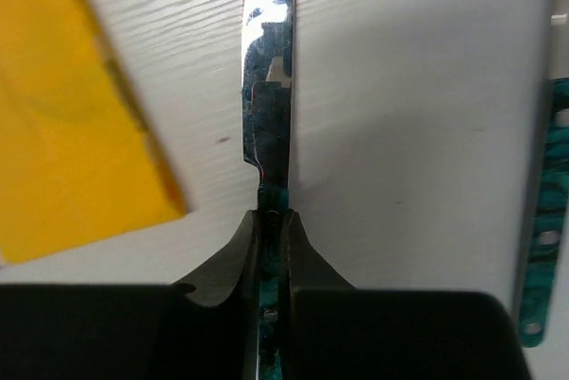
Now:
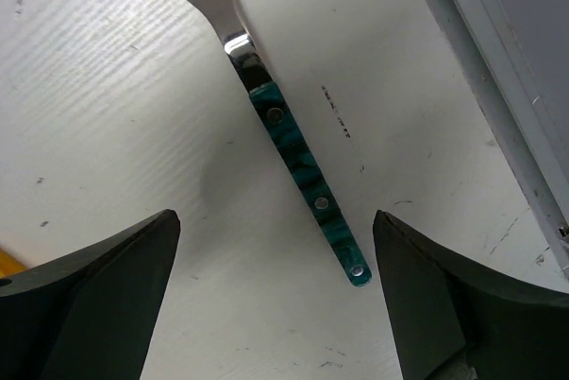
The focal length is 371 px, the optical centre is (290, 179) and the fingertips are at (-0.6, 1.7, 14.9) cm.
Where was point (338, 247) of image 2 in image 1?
[529, 292]
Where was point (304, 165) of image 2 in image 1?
[560, 189]
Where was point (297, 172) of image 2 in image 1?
[550, 192]
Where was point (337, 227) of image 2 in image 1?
[545, 271]
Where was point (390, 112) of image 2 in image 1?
out of view
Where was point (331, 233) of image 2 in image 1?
[534, 274]
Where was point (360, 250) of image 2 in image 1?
[548, 304]
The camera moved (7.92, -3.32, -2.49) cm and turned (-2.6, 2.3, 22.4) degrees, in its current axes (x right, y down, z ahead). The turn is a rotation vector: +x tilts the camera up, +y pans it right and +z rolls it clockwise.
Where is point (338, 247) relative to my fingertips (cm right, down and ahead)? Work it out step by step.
In image 1: (529, 292)
Lens distortion: small
Without the rotation = (529, 292) rotated by (2.6, -2.3, -22.4) degrees = (528, 179)
Shift in x = 528 - 338 = 190 px
Pixels from centre = 528 - 290 = 238 px
Depth = (focal length * move right - pixels from centre * move ahead) / shift = (371 * 7.92 - 238 * (-2.49)) / 190 = (2938.32 - (-592.62)) / 190 = 3530.94 / 190 = 18.6 cm
Right of the camera = (x - centre x) * depth / focal length = (338 - 290) * 18.6 / 371 = 2.4 cm
Down from the camera = (y - centre y) * depth / focal length = (247 - 179) * 18.6 / 371 = 3.4 cm
From the fingertips = (right, down, depth) - fingertips = (2.4, 3.4, 18.6) - (-0.6, 1.7, 14.9) = (3.0, 1.7, 3.7) cm
Is that point where the fingertips would close? no
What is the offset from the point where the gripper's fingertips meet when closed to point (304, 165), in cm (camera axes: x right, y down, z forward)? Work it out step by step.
In image 1: (560, 189)
Lens distortion: small
Without the rotation = (560, 189) rotated by (2.6, -2.3, -22.4) degrees = (520, 74)
Shift in x = 520 - 304 = 216 px
Pixels from centre = 520 - 290 = 230 px
Depth = (focal length * move right - pixels from centre * move ahead) / shift = (371 * 7.92 - 230 * (-2.49)) / 216 = (2938.32 - (-572.7)) / 216 = 3511.02 / 216 = 16.3 cm
Right of the camera = (x - centre x) * depth / focal length = (304 - 290) * 16.3 / 371 = 0.6 cm
Down from the camera = (y - centre y) * depth / focal length = (165 - 179) * 16.3 / 371 = -0.6 cm
From the fingertips = (right, down, depth) - fingertips = (0.6, -0.6, 16.3) - (-0.6, 1.7, 14.9) = (1.2, -2.3, 1.4) cm
Is that point where the fingertips would close? no
